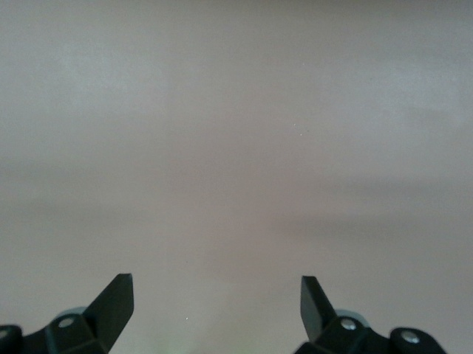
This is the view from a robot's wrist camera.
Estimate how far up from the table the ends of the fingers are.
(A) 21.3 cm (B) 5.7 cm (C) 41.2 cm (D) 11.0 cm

(C) 41.2 cm

